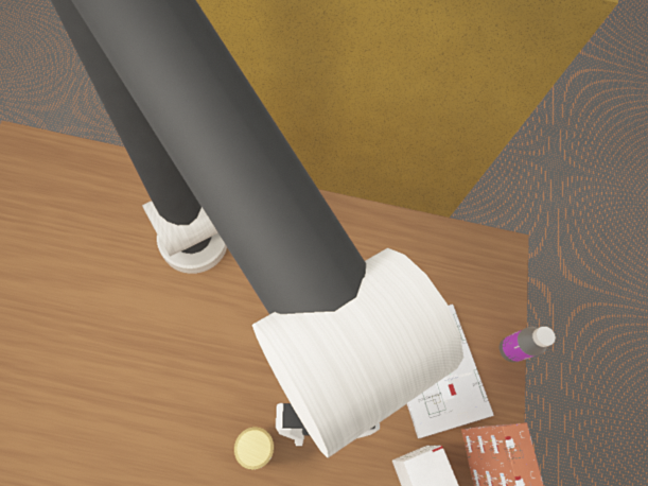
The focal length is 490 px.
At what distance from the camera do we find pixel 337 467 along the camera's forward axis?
792mm

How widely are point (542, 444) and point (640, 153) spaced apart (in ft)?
4.081

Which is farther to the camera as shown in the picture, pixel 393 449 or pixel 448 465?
pixel 393 449

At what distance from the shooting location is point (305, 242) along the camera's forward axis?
0.291 metres

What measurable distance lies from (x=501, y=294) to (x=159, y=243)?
2.093ft

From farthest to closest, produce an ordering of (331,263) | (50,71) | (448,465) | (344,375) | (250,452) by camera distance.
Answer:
1. (50,71)
2. (448,465)
3. (250,452)
4. (331,263)
5. (344,375)

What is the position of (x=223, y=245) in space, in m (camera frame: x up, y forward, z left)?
(-0.005, 0.880, 0.181)

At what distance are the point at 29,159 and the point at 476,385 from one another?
3.050ft

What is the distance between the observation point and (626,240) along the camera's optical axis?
5.962 ft

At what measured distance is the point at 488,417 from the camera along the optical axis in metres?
0.844

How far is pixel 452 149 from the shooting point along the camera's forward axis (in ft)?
4.323

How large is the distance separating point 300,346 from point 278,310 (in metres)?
0.033

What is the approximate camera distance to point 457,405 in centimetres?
83.6

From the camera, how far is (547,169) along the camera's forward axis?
1.903 m

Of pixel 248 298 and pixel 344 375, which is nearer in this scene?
pixel 344 375

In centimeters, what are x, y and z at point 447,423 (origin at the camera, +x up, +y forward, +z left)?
(-30.3, 82.3, -20.6)

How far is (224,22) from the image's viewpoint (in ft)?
3.488
